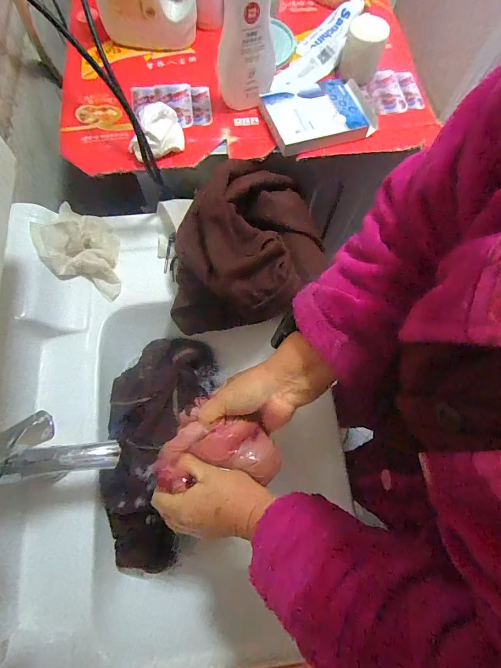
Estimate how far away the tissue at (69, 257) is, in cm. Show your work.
Opposite edges: (29, 225), (116, 265)
Actual size ≈ 15.9 cm
Size in the image = √((116 − 29)² + (265 − 225)²) = 96 px
Focal length ≈ 330 px
Distance from the camera = focal length × actual size / size in the image = 330 × 15.9 / 96 = 54.7 cm
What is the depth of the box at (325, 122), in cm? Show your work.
Opposite edges: (268, 127), (367, 102)
Actual size ≈ 17.4 cm
Size in the image = √((367 − 268)² + (127 − 102)²) = 102 px
Distance from the camera = focal length × actual size / size in the image = 330 × 17.4 / 102 = 56.3 cm
